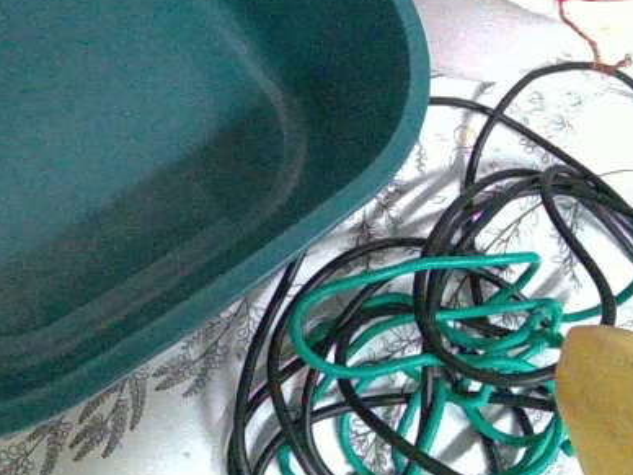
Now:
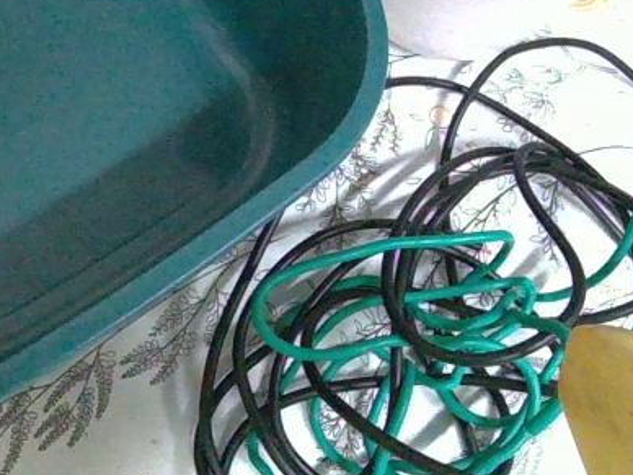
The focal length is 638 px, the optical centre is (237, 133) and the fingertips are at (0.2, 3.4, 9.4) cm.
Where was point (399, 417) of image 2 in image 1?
[431, 434]
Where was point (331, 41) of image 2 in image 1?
[370, 63]
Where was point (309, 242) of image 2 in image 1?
[340, 260]
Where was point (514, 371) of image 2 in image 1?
[537, 389]
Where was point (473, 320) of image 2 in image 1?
[502, 340]
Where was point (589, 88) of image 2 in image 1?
[609, 112]
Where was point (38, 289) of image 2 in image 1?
[72, 301]
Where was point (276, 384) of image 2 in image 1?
[308, 398]
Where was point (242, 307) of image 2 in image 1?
[276, 322]
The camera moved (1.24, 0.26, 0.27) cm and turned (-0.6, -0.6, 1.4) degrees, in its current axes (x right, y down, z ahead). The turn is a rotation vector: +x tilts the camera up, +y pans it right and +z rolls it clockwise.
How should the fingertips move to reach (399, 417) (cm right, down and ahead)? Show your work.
Match in image 1: (431, 434)
Lens distortion: small
Corrected for the turn = (431, 434) rotated by (0.6, 0.6, -1.4) degrees = (445, 422)
Parallax in x = 445 - 399 = 46 px
Pixels from centre = 445 - 237 = 208 px
Depth = (focal length * move right - pixels from centre * move ahead) / parallax = (638 * 1.24 - 208 * 0.27) / 46 = (791.12 - 56.16) / 46 = 734.96 / 46 = 16.0 cm
Right of the camera = (x - centre x) * depth / focal length = (399 - 237) * 16.0 / 638 = 4.1 cm
Down from the camera = (y - centre y) * depth / focal length = (417 - 133) * 16.0 / 638 = 7.1 cm
Offset = (right, down, depth) - fingertips = (4.1, 7.1, 16.0) - (0.2, 3.4, 9.4) = (3.9, 3.7, 6.6) cm
Between the fingers? no
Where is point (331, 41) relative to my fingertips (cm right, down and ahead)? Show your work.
Match in image 1: (370, 63)
Lens distortion: small
Corrected for the turn = (370, 63) rotated by (0.6, 0.6, -1.4) degrees = (375, 53)
Parallax in x = 375 - 331 = 44 px
Pixels from centre = 375 - 237 = 138 px
Depth = (focal length * move right - pixels from centre * move ahead) / parallax = (638 * 1.24 - 138 * 0.27) / 44 = (791.12 - 37.26) / 44 = 753.86 / 44 = 17.1 cm
Right of the camera = (x - centre x) * depth / focal length = (331 - 237) * 17.1 / 638 = 2.5 cm
Down from the camera = (y - centre y) * depth / focal length = (41 - 133) * 17.1 / 638 = -2.5 cm
Offset = (right, down, depth) - fingertips = (2.5, -2.5, 17.1) - (0.2, 3.4, 9.4) = (2.3, -5.9, 7.7) cm
Between the fingers? no
